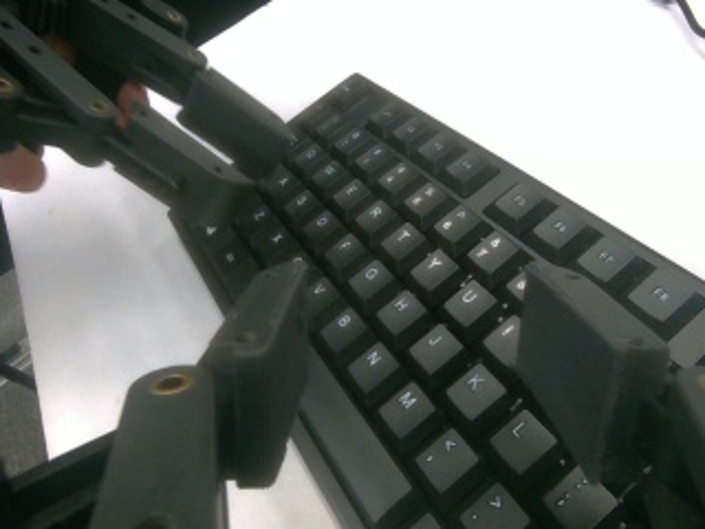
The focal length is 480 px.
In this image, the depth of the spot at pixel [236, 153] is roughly 7.5 inches.
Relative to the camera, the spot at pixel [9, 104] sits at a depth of 5.3 inches.
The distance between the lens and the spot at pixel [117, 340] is 9.1 inches.
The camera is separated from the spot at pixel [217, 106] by 7.2 inches.
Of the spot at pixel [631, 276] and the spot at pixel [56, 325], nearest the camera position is the spot at pixel [631, 276].
